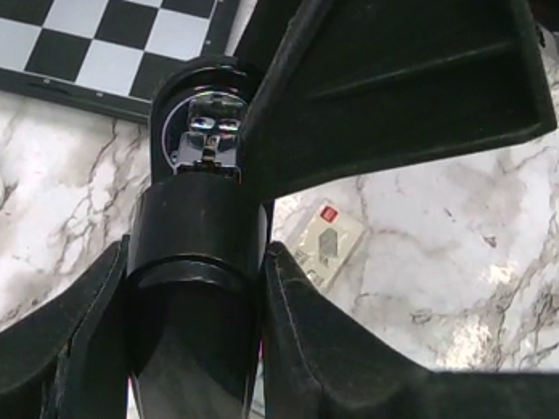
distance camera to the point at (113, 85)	15 in
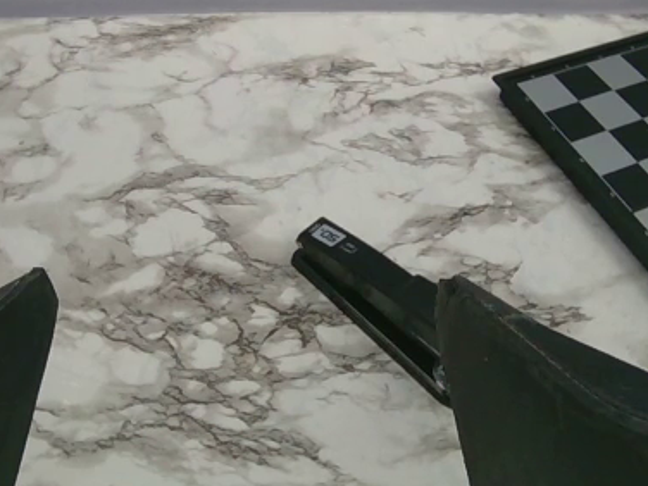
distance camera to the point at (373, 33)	24 in
